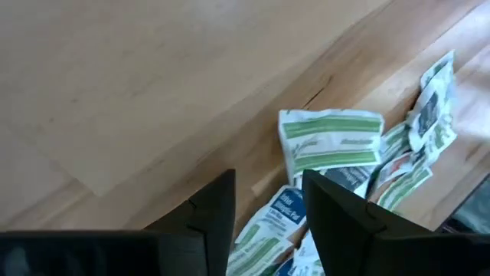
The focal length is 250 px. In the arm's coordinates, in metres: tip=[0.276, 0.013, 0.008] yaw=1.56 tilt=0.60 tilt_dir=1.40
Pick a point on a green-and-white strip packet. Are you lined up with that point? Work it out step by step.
Green-and-white strip packet: pixel (331, 137)
Spot straight below the gripper: (256, 172)
Gap right in the image ~ 0.044 m
Gap up in the image ~ 0.009 m
Image right, in the arm's axes = (cos(yaw), sin(yaw)) = (cos(1.56), sin(1.56)) = (0.011, 1.000)
Image up, in the arm's axes = (-sin(yaw), cos(yaw)) = (-1.000, 0.011)
Move = gap right * image right + gap up * image up = 0.044 * (0.011, 1.000) + 0.009 * (-1.000, 0.011) = (-0.009, 0.044) m
New position = tip + move = (0.276, 0.013) + (-0.009, 0.044) = (0.267, 0.057) m
Distance to move = sqrt((-0.009)**2 + 0.044**2) = 0.045 m
Lined up (within 0.02 m)? 0.045 >= 0.02, so no
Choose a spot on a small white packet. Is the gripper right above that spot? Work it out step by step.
Small white packet: pixel (307, 264)
Spot straight below the gripper: (256, 172)
Gap right in the image ~ 0.048 m
Gap up in the image ~ -0.096 m
Image right, in the arm's axes = (cos(yaw), sin(yaw)) = (cos(1.56), sin(1.56)) = (0.011, 1.000)
Image up, in the arm's axes = (-sin(yaw), cos(yaw)) = (-1.000, 0.011)
Move = gap right * image right + gap up * image up = 0.048 * (0.011, 1.000) + (-0.096) * (-1.000, 0.011) = (0.097, 0.047) m
New position = tip + move = (0.276, 0.013) + (0.097, 0.047) = (0.373, 0.060) m
Distance to move = sqrt(0.097**2 + 0.047**2) = 0.108 m
Lined up (within 0.02 m)? 0.108 >= 0.02, so no
